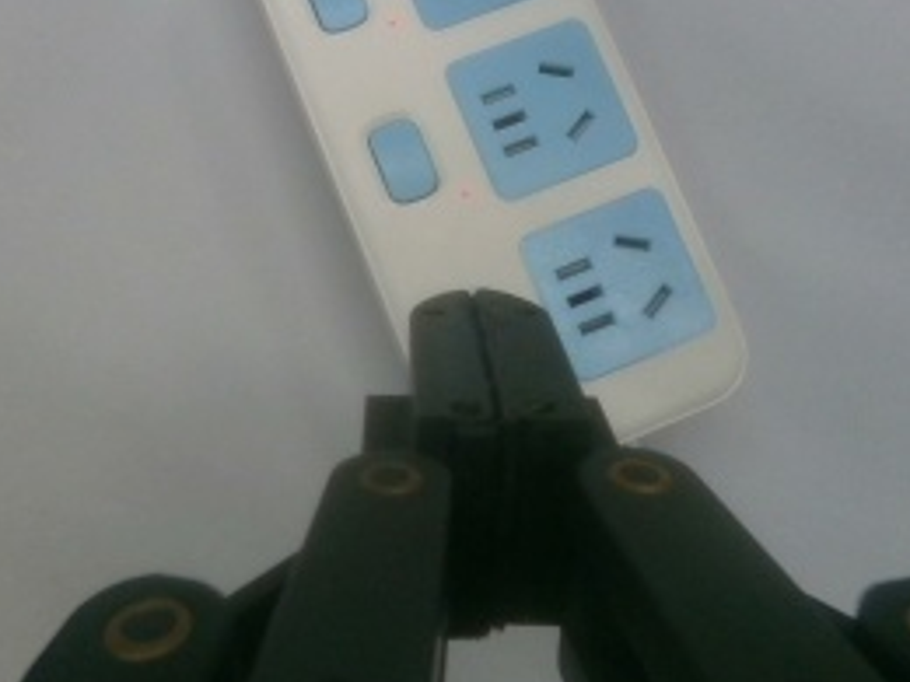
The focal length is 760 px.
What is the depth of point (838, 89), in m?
0.202
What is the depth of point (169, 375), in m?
0.187
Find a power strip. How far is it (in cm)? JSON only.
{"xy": [495, 162], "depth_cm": 16.5}
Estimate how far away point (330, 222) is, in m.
0.193
